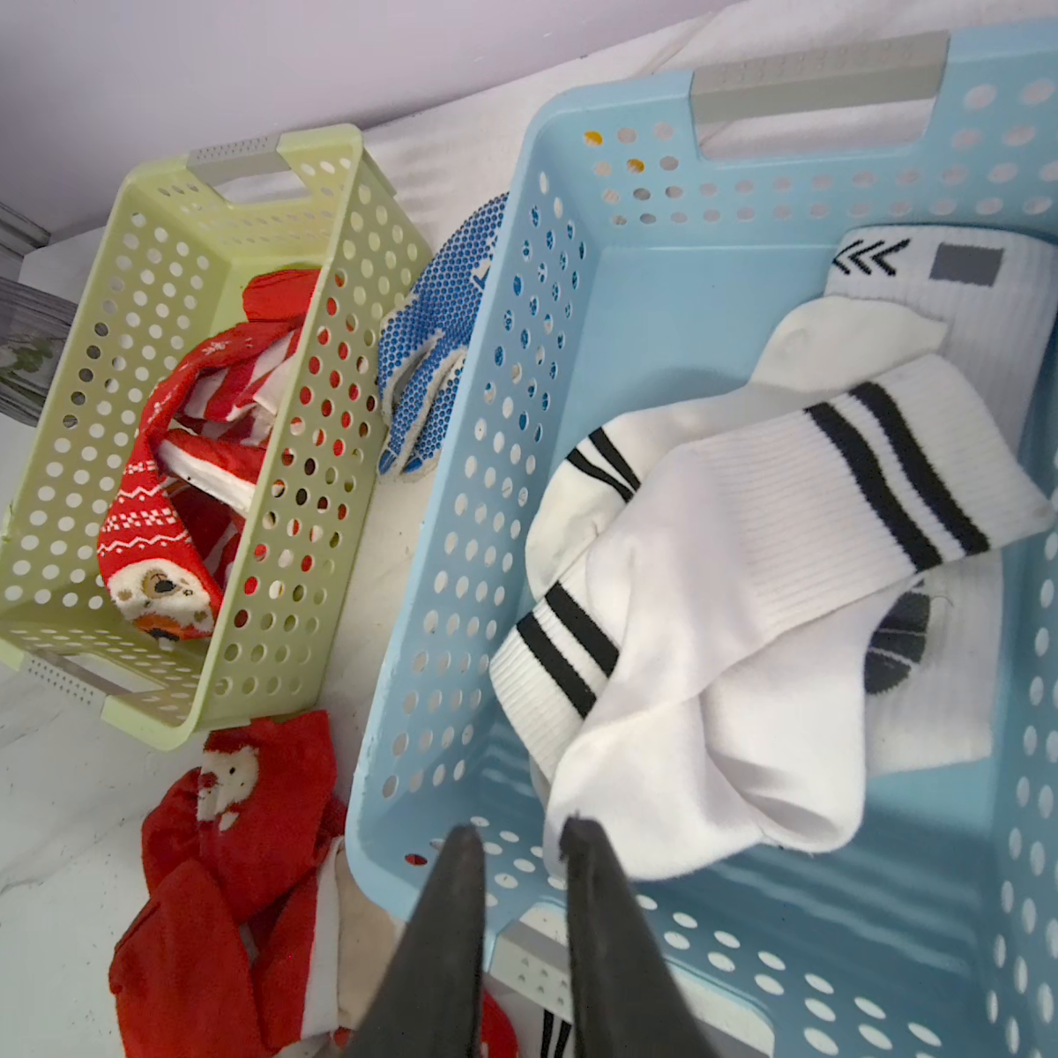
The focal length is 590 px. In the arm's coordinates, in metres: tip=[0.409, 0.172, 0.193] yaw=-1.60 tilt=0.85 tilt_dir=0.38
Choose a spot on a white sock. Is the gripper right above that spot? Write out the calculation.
White sock: pixel (789, 516)
Spot straight below the gripper: (659, 787)
Gap right in the picture ~ 0.048 m
Gap up in the picture ~ 0.082 m
Picture right, in the arm's axes = (cos(yaw), sin(yaw)) = (cos(-1.60), sin(-1.60)) = (-0.029, -1.000)
Picture up, in the arm's axes = (-sin(yaw), cos(yaw)) = (1.000, -0.029)
Move = gap right * picture right + gap up * picture up = 0.048 * (-0.029, -1.000) + 0.082 * (1.000, -0.029) = (0.081, -0.050) m
Goal = tip + move = (0.409, 0.172) + (0.081, -0.050) = (0.490, 0.122) m
Length of the move = sqrt(0.081**2 + (-0.050)**2) = 0.095 m
Lined up (within 0.02 m)? 0.095 >= 0.02, so no
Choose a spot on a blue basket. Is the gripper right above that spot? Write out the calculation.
Blue basket: pixel (972, 931)
Spot straight below the gripper: (659, 787)
Gap right in the picture ~ 0.088 m
Gap up in the picture ~ -0.043 m
Picture right, in the arm's axes = (cos(yaw), sin(yaw)) = (cos(-1.60), sin(-1.60)) = (-0.029, -1.000)
Picture up, in the arm's axes = (-sin(yaw), cos(yaw)) = (1.000, -0.029)
Move = gap right * picture right + gap up * picture up = 0.088 * (-0.029, -1.000) + (-0.043) * (1.000, -0.029) = (-0.046, -0.087) m
Goal = tip + move = (0.409, 0.172) + (-0.046, -0.087) = (0.363, 0.085) m
Length of the move = sqrt((-0.046)**2 + (-0.087)**2) = 0.098 m
Lined up (within 0.02 m)? 0.098 >= 0.02, so no
